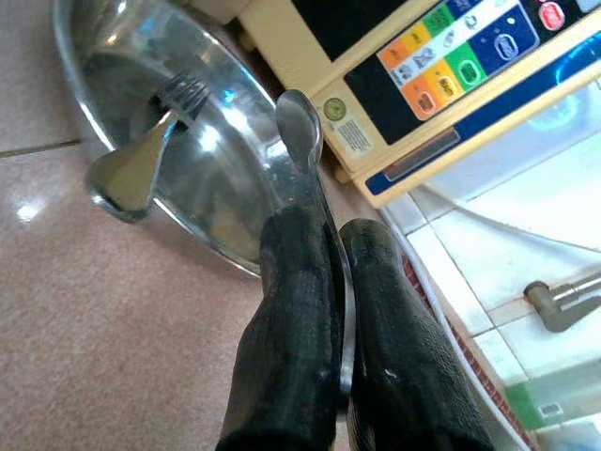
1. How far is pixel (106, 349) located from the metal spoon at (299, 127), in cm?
That's roughly 8.9 centimeters.
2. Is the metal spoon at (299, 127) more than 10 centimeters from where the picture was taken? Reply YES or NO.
YES
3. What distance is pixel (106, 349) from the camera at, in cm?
The camera is 10.8 centimeters from pixel (106, 349).
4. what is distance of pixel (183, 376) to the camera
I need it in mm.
124 millimeters or so.
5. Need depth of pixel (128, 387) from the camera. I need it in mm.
I'd say 108 millimeters.
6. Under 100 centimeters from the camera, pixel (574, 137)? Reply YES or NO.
YES
